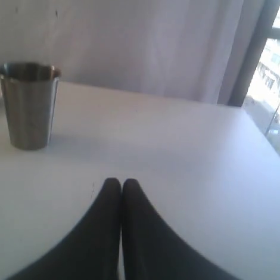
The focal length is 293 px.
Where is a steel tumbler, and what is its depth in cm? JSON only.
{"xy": [28, 105], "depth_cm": 41.2}
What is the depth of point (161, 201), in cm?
39.5
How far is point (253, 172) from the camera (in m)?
0.485
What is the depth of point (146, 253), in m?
0.068
